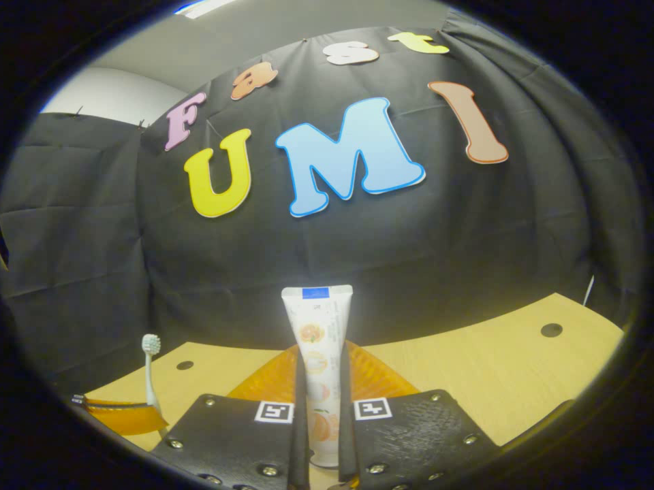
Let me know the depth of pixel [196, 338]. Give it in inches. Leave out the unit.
26.9
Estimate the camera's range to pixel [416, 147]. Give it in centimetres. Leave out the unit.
45.1
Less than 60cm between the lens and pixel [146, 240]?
No
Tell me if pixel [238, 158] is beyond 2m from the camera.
No
